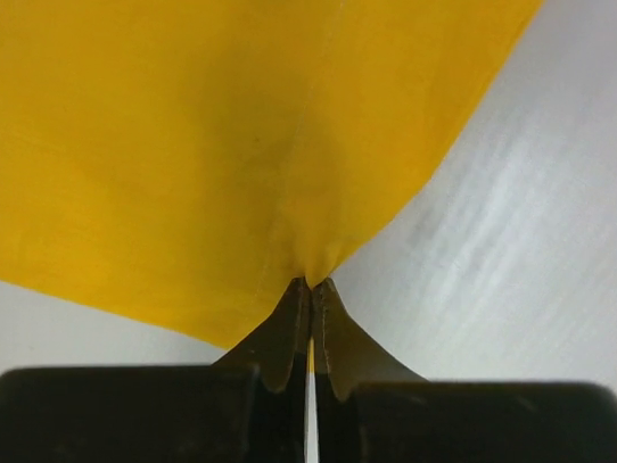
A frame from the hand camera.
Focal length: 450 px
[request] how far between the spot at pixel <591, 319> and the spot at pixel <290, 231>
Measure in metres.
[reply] 0.104m
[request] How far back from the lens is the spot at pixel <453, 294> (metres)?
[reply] 0.145m
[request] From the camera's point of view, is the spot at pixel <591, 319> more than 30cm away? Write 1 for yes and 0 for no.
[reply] 0
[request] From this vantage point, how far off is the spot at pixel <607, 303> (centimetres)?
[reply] 14.3cm
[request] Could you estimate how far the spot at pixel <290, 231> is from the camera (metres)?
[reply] 0.140m
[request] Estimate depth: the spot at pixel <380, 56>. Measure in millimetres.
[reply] 115mm
